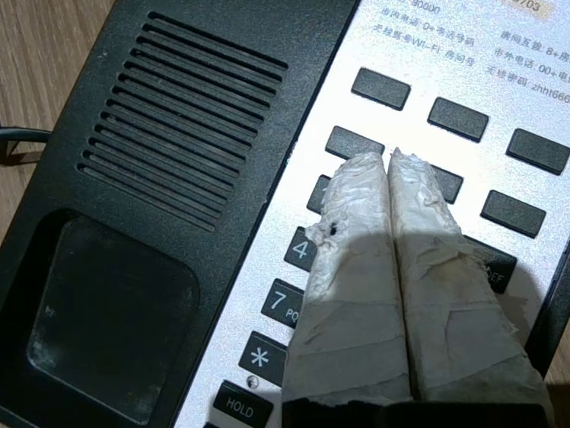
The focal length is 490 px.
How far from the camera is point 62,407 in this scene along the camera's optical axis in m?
0.153

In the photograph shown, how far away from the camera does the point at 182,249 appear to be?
14.0 centimetres

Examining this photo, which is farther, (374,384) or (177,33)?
(177,33)

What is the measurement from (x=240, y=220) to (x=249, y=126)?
0.026 meters

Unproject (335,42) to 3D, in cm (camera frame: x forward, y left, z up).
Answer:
(13.4, -1.4, 4.7)

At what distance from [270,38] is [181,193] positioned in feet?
0.162

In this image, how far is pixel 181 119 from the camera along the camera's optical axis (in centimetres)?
14.4

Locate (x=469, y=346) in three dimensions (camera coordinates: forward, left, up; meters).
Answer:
(0.073, -0.028, -0.020)

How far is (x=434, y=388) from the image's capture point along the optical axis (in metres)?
0.068

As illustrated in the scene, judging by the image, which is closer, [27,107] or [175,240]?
[175,240]

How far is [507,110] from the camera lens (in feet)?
0.397

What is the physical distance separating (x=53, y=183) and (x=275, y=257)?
0.068 metres

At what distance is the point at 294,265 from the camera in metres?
0.132

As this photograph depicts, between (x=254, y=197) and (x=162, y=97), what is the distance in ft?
0.134

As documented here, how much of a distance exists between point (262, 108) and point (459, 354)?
8.9 centimetres

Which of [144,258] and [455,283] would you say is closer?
[455,283]

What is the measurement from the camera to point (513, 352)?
0.235 ft

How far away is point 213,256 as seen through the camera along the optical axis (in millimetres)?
137

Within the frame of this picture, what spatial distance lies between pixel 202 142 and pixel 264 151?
19mm

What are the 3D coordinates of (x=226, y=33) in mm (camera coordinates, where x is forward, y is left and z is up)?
(141, 16, 51)

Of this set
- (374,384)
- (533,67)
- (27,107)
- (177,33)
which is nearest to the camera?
(374,384)

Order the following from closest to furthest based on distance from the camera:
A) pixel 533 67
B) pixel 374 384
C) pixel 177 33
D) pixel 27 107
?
pixel 374 384, pixel 533 67, pixel 177 33, pixel 27 107

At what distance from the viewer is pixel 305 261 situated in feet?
0.430
